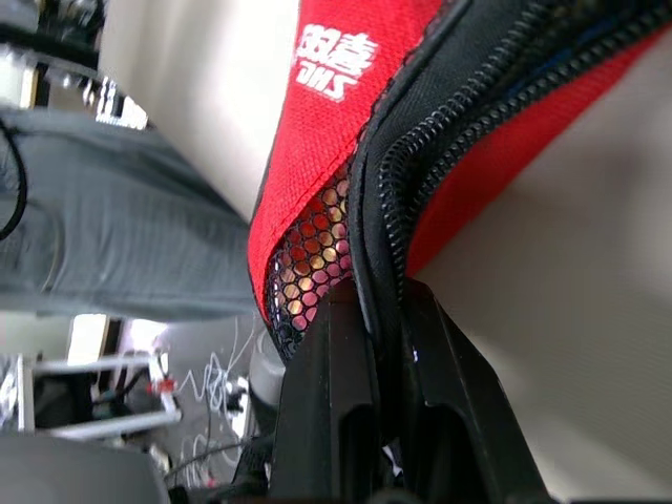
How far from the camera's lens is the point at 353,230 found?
7.4 cm

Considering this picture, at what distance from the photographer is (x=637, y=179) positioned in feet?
0.270

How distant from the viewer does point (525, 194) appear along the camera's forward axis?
0.097 m

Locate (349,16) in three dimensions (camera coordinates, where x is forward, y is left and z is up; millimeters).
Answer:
(107, -5, 61)

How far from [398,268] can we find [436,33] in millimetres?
44

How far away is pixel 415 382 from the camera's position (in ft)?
0.203

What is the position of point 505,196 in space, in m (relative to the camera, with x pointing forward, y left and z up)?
(0.100, -0.042, 0.013)

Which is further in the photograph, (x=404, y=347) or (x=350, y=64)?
(x=350, y=64)

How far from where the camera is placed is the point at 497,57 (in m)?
0.069

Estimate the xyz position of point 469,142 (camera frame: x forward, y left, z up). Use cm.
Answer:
(7.5, -2.5, 2.0)

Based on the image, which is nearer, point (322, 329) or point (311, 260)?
point (322, 329)

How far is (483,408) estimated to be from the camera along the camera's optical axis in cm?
6.0

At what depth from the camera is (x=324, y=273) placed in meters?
0.095

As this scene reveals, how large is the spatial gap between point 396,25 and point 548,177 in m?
0.049

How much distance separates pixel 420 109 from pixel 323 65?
39 millimetres

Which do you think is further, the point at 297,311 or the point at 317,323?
the point at 297,311

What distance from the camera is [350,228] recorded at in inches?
2.95

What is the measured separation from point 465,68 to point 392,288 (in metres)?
0.040

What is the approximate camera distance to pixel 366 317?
7.0 centimetres
